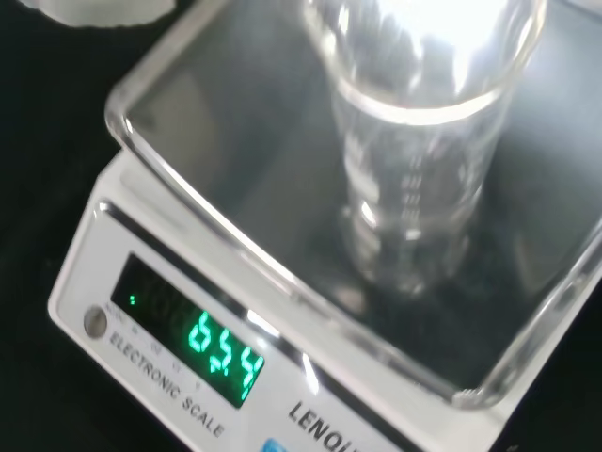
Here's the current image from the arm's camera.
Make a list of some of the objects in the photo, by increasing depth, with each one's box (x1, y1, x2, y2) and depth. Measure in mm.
1. white object: [49, 151, 600, 452]; 215 mm
2. white electronic scale: [49, 0, 602, 452]; 231 mm

